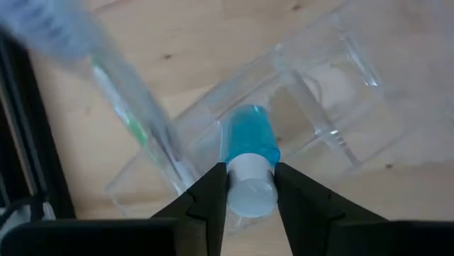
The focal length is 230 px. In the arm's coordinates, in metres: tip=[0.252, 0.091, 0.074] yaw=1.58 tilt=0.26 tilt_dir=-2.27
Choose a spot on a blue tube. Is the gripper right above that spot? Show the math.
Blue tube: at (250, 145)
Where the gripper would land: (250, 170)
Gap right in the picture ≈ -0.001 m
Gap up in the picture ≈ 0.011 m
Picture right, in the arm's axes = (cos(yaw), sin(yaw)) = (cos(1.58), sin(1.58)) = (-0.009, 1.000)
Picture up, in the arm's axes = (-sin(yaw), cos(yaw)) = (-1.000, -0.009)
Move = gap right * picture right + gap up * picture up = -0.001 * (-0.009, 1.000) + 0.011 * (-1.000, -0.009) = (-0.011, -0.001) m
Goal = tip + move = (0.252, 0.091) + (-0.011, -0.001) = (0.241, 0.090) m
Distance to move = sqrt((-0.011)^2 + (-0.001)^2) = 0.011 m
Lined up (within 0.02 m)? 0.011 < 0.02, so yes
